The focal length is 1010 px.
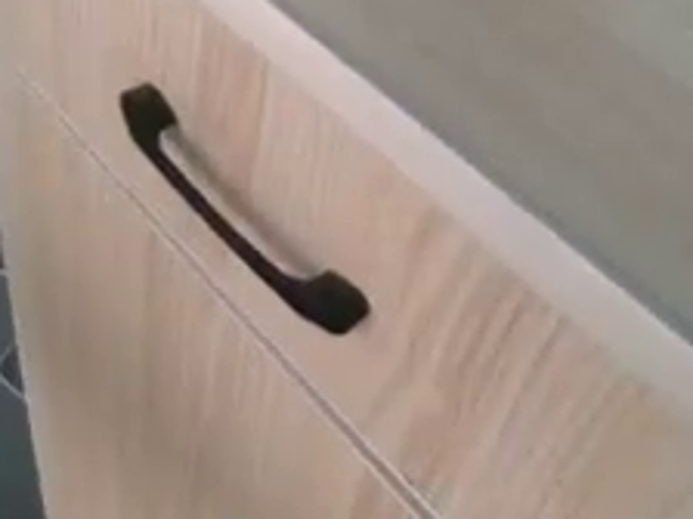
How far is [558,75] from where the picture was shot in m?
0.249

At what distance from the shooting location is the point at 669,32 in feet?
0.866

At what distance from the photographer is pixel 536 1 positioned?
0.265 m

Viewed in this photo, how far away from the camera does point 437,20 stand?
0.839 feet

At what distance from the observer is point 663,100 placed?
24.8 cm

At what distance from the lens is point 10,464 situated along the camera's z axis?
120.3cm

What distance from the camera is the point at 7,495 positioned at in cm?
118.6

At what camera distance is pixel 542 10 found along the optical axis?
0.862 feet

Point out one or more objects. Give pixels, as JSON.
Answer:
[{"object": "drawer", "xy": [512, 406]}]

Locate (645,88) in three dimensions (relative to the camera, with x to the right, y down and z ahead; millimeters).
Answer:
(71, -41, 250)
